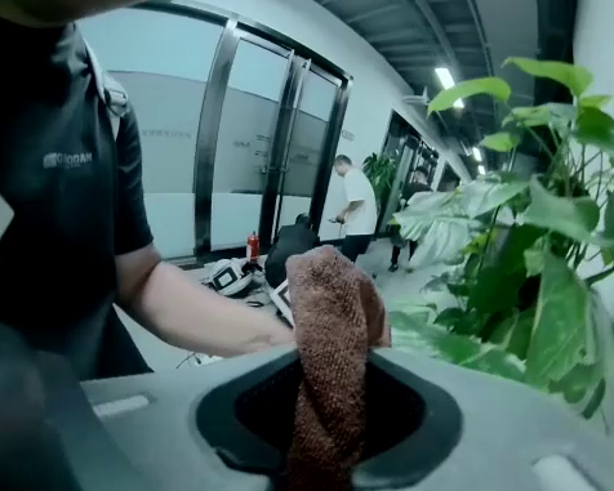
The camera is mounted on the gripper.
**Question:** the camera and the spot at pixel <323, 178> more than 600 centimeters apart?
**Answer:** no

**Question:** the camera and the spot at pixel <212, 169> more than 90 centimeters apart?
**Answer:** yes

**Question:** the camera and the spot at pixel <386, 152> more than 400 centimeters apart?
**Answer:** no

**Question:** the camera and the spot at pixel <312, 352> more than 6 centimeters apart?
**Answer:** yes

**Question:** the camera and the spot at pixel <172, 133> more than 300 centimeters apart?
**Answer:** no

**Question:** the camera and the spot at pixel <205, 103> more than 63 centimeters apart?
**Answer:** yes

